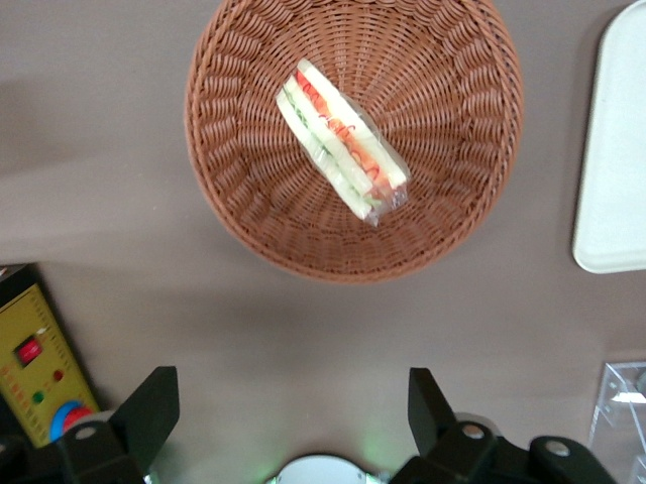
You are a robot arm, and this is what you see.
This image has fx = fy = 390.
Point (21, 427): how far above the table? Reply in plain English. Its height is 11 cm.
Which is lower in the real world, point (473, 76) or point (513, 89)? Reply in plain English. It's point (473, 76).
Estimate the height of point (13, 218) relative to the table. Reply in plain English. It's 0 cm up.
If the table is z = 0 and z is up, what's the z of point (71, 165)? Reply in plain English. It's 0 cm up.
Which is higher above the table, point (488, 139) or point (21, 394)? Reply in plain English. Point (21, 394) is higher.
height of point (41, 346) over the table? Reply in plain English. It's 5 cm up.
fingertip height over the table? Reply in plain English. I'd estimate 28 cm.
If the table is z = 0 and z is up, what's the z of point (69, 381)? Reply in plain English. Its height is 4 cm.
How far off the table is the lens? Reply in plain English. It's 41 cm up.
